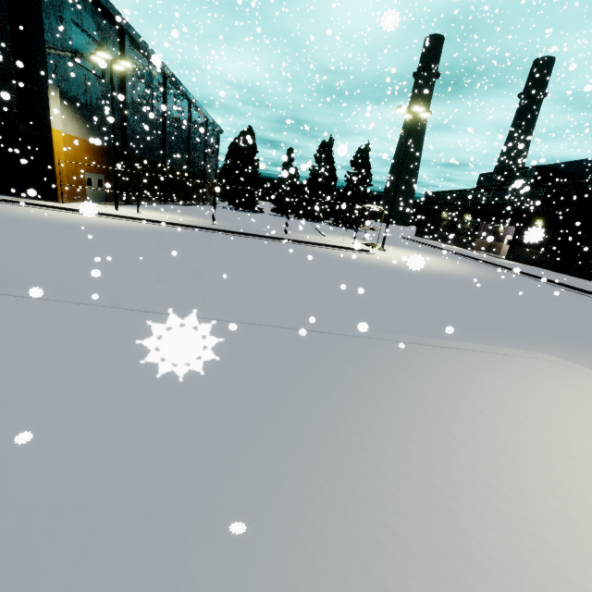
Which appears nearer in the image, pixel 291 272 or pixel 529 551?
pixel 529 551

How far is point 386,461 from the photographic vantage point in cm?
303

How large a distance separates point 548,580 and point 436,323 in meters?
6.72

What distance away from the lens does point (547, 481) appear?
121 inches

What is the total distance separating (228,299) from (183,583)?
631 centimetres

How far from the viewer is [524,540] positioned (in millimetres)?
2443

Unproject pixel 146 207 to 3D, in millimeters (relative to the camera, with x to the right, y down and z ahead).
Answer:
(-15543, -9191, 30797)

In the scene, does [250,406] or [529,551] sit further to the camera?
[250,406]

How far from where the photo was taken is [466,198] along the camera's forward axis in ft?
134

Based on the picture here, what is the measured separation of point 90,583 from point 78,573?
0.35 ft

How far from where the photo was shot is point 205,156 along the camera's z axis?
57.4 meters

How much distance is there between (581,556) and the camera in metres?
2.38

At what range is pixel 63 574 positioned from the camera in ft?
5.98

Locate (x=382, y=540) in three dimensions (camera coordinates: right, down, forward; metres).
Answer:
(0.67, 1.88, 2.28)

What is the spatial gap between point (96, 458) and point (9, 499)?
1.82 ft

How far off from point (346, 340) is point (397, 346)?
1022 mm

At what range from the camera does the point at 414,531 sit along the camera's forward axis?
2.38 meters

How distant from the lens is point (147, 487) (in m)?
2.43

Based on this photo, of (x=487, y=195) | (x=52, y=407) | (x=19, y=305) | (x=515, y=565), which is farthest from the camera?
(x=487, y=195)

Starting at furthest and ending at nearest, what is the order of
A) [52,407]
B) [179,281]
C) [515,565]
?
[179,281], [52,407], [515,565]

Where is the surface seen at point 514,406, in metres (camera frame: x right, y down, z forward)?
(3.22, 1.63, 4.36)

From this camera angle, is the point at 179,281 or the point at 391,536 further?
the point at 179,281

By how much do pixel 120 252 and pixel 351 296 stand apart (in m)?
8.61
